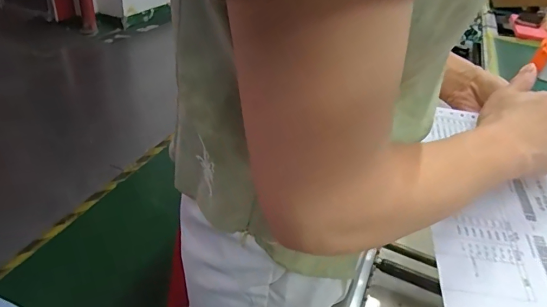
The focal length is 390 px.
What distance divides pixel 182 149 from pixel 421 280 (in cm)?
41.5

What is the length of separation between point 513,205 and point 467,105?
5.18 inches

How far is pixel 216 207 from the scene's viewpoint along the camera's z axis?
1.106 ft

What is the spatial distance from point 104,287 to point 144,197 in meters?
0.36

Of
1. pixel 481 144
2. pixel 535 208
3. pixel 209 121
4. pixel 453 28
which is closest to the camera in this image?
pixel 453 28

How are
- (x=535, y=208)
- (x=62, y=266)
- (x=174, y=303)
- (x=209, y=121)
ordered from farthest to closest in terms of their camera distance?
1. (x=62, y=266)
2. (x=174, y=303)
3. (x=535, y=208)
4. (x=209, y=121)

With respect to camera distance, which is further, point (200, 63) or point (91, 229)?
point (91, 229)

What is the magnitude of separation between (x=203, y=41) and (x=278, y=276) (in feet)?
0.72

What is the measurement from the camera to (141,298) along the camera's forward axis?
50.98 inches

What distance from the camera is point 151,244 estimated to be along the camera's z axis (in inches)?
53.62

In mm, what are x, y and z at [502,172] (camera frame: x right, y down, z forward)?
(181, 14, 331)

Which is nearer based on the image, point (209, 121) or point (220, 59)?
point (220, 59)

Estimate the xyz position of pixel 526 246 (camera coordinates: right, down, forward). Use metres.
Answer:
(0.228, 0.084, 0.382)

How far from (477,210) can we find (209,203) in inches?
10.25

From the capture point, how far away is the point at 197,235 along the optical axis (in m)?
0.40

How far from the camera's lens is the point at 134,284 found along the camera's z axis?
4.278 feet

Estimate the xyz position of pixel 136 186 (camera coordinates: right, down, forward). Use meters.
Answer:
(-0.577, 0.137, 1.577)

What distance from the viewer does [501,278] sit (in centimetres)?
36.1

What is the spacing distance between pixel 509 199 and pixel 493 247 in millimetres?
62

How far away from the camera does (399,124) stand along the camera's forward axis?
0.33 m

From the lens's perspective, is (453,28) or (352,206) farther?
(453,28)

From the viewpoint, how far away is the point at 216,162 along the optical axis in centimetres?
31.2

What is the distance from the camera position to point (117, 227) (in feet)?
4.37
